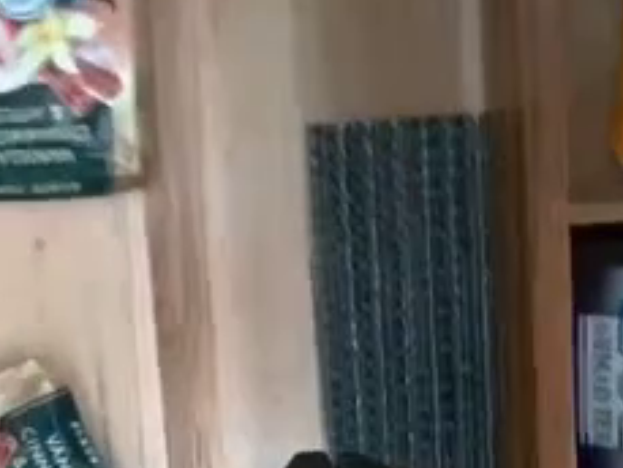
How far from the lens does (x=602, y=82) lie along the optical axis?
23.1 centimetres

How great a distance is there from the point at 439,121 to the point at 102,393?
4.66 inches

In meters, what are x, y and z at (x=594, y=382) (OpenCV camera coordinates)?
(0.067, 0.035, 0.211)

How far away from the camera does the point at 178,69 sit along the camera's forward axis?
24.1cm

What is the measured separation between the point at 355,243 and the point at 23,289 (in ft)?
0.306

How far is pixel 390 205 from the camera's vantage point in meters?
0.240

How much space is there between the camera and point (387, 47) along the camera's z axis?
0.787 feet

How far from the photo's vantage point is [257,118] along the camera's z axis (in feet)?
0.790

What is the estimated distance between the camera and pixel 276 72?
0.789ft

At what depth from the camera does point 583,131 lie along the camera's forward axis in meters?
0.231

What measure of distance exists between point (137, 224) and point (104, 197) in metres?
0.012

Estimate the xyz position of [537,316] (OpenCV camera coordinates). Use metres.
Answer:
(0.048, 0.018, 0.192)

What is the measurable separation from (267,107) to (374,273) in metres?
0.053

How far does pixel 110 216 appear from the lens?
0.794 ft

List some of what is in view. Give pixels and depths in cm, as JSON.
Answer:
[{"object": "tray", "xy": [531, 199], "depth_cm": 19.2}]
